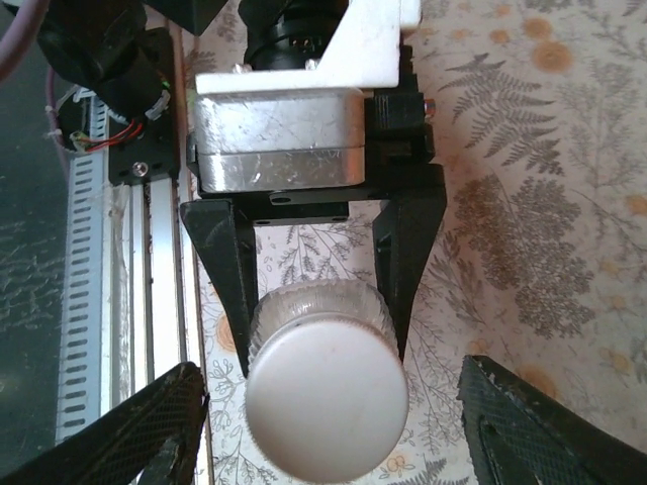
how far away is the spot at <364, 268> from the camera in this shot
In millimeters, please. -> about 345 millimeters
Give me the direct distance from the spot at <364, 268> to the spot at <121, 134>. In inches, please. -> about 11.1 inches
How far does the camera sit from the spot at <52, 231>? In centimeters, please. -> about 38.7 centimeters
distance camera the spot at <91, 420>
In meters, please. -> about 0.322 meters
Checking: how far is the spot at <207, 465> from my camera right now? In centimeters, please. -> about 30.2 centimeters
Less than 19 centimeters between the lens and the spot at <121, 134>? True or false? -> false
